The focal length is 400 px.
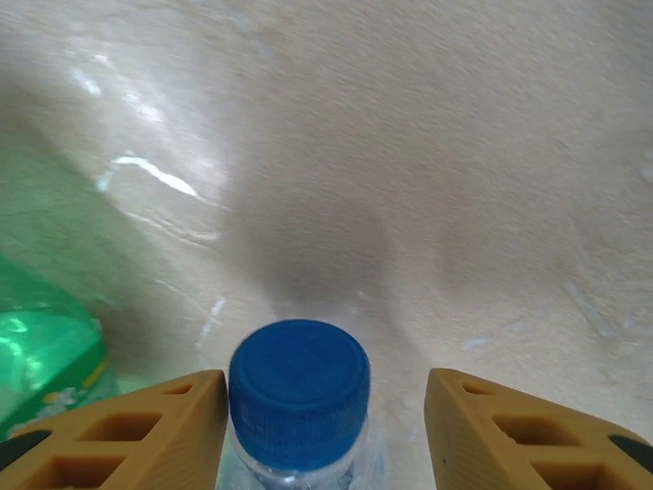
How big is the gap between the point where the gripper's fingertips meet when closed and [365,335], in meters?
0.03

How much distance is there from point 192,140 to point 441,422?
0.279ft

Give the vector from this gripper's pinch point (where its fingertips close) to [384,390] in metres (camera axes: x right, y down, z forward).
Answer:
(0.019, 0.015, 0.038)

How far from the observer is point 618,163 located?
93mm

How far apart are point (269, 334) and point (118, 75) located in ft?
0.23

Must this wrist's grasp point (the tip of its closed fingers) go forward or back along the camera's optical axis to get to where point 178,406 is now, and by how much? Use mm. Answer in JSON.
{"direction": "back", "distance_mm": 22}

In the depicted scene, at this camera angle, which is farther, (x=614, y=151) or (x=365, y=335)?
(x=365, y=335)

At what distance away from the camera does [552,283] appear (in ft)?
0.36

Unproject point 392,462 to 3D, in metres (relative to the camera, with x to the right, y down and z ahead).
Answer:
(0.025, 0.082, 0.148)

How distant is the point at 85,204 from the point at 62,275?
0.087ft

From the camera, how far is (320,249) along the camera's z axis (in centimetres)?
10.9

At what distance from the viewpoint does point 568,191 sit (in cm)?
9.7

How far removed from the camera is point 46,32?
8.9 centimetres

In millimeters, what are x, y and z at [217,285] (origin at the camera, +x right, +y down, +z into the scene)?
(-31, 12, 117)

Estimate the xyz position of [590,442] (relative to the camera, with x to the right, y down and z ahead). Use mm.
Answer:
(40, 30, 61)

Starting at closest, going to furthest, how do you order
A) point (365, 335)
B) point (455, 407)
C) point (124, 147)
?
point (455, 407) < point (124, 147) < point (365, 335)

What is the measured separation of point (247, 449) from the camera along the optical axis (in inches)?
3.31

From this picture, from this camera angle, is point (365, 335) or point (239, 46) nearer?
point (239, 46)

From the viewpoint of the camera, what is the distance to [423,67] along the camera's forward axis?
0.09m

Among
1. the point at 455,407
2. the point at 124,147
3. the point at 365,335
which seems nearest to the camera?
the point at 455,407

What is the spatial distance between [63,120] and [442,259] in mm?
102

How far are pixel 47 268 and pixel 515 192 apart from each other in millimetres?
132

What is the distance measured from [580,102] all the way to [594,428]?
6.6cm

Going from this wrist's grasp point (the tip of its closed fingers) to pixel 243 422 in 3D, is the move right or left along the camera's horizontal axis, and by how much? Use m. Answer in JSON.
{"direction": "left", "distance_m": 0.017}

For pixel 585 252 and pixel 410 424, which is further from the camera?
pixel 410 424

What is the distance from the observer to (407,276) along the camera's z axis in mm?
111

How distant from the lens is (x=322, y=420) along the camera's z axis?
76mm
